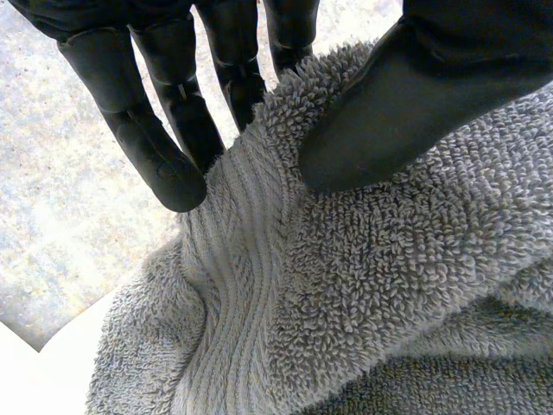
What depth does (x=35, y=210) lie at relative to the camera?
52.2cm

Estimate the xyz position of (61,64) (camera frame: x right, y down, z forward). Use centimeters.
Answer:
(-32.1, -21.7, 50.0)

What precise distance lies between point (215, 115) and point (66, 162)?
25.4cm

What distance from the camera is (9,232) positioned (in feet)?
1.69

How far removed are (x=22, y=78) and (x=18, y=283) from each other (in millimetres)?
312

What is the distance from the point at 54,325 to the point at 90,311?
2.58 inches

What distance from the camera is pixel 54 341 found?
537 mm

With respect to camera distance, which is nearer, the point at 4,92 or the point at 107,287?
the point at 4,92

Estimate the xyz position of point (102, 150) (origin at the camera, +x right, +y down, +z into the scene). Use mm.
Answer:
(-282, -98, 544)

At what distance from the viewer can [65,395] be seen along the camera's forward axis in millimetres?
386

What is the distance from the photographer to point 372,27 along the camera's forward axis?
713mm

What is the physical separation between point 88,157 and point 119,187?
0.07 metres

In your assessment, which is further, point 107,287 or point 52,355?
point 107,287

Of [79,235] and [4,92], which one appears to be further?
[79,235]

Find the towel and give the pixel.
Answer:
(371, 294)

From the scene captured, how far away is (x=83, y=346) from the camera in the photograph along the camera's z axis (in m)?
0.47

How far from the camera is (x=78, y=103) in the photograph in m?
0.52

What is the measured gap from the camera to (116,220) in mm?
573
